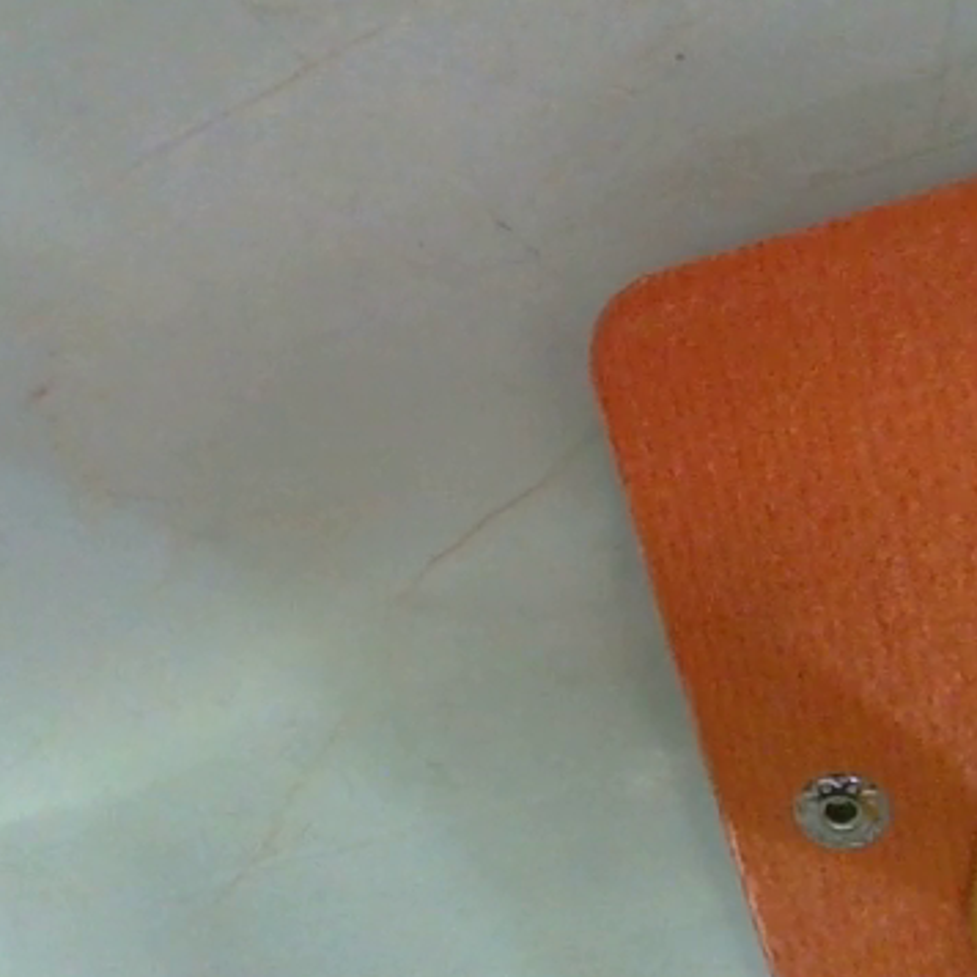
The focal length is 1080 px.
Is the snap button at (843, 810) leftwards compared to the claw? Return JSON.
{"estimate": false}
